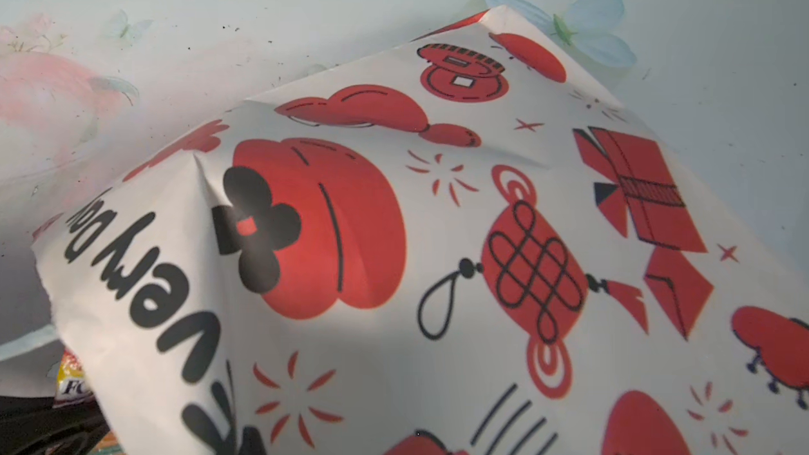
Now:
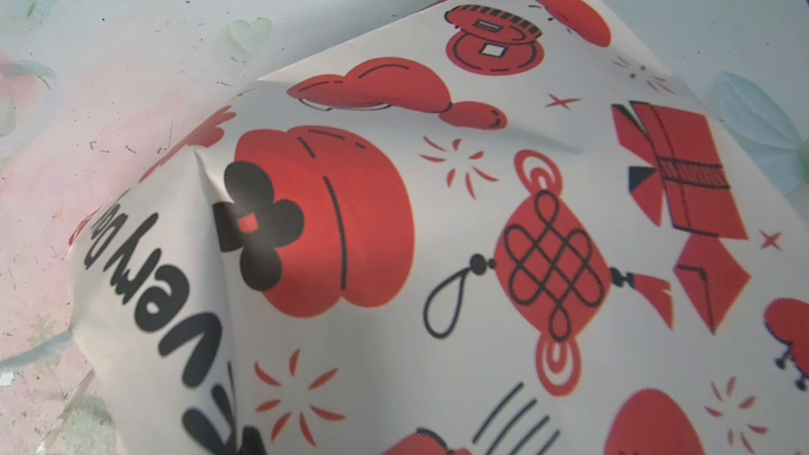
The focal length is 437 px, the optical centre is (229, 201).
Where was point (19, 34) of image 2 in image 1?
[109, 52]
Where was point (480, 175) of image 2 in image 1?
moved
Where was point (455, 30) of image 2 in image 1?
moved
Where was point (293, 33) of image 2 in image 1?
hidden
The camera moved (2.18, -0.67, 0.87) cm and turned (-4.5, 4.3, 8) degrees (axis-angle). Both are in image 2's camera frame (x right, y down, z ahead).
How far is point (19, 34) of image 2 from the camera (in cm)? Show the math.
Same point in image 1: (109, 52)
Lens distortion: small, but non-square pixels can throw off triangulation
Depth by eye ≈ 37.1 cm
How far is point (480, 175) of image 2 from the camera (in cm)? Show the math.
Same point in image 1: it moved, so can't triangulate
Depth by eye ≈ 14.2 cm
